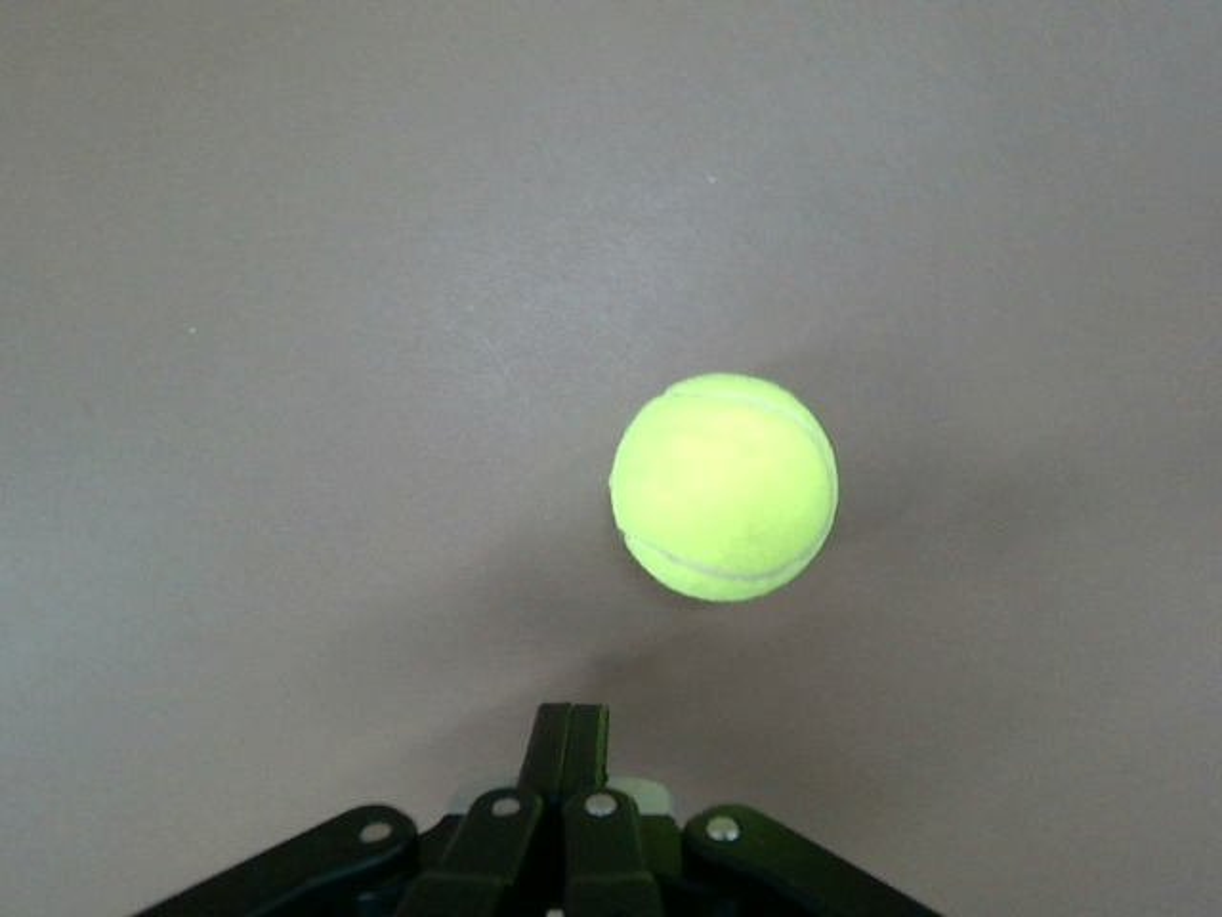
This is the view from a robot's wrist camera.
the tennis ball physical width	0.06 m
